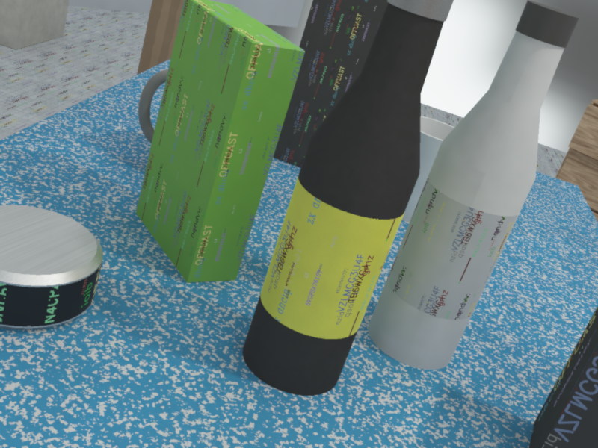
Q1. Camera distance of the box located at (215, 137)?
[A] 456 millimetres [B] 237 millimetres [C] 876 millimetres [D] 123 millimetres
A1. A

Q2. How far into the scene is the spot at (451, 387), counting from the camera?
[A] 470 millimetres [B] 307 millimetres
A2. A

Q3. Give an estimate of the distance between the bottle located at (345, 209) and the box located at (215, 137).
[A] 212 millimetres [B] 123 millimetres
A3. B

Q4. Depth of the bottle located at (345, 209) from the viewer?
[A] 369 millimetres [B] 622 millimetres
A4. A

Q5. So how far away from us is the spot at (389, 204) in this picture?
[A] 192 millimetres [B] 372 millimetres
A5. B

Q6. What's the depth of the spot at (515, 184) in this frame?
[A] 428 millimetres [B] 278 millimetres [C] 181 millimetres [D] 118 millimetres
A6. A

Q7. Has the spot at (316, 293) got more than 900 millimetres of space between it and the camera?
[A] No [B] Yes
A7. A

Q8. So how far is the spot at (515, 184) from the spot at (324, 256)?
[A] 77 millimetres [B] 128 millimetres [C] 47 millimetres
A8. B

